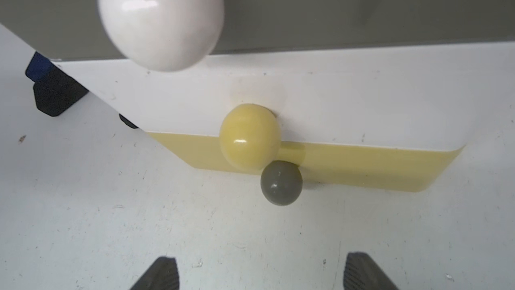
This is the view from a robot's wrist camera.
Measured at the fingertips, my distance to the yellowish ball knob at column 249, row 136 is forty-six millimetres.
